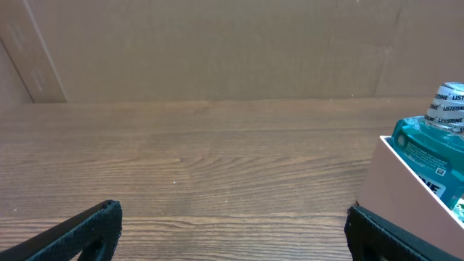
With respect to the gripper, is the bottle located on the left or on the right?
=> right
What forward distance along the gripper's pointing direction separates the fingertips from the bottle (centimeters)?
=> 11.0
